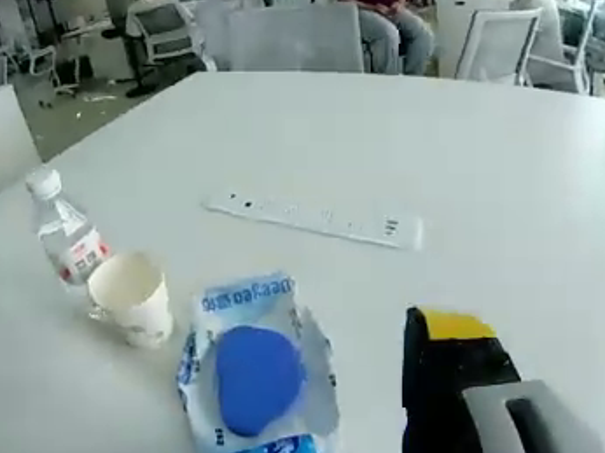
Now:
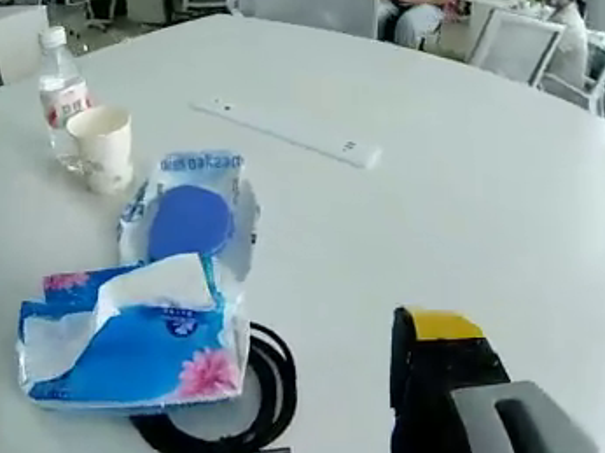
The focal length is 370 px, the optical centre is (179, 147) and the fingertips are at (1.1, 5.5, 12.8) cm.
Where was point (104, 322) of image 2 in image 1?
out of view
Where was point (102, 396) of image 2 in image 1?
out of view
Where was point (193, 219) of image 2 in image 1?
[260, 371]
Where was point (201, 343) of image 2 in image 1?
out of view
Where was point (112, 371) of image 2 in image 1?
out of view
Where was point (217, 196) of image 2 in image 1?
[278, 335]
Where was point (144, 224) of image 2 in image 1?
[207, 386]
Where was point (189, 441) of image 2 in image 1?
out of view
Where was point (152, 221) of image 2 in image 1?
[216, 381]
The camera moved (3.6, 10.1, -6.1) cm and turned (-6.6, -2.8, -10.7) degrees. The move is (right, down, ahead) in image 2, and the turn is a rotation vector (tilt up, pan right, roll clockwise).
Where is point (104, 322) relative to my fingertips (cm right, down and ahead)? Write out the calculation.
In image 1: out of view, so can't triangulate
Depth ≈ 19.0 cm
Right of the camera ≈ -4.3 cm
Down from the camera ≈ 9.9 cm
Offset = (right, down, depth) - fingertips = (-4.3, 9.9, 19.0) - (1.1, 5.5, 12.8) = (-5.4, 4.4, 6.2) cm
Would the fingertips close on that exact spot? no
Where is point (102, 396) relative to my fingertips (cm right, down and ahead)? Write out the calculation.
In image 1: out of view, so can't triangulate
Depth ≈ 18.4 cm
Right of the camera ≈ -4.7 cm
Down from the camera ≈ 15.1 cm
Offset = (right, down, depth) - fingertips = (-4.7, 15.1, 18.4) - (1.1, 5.5, 12.8) = (-5.8, 9.6, 5.6) cm
Would the fingertips close on that exact spot? no
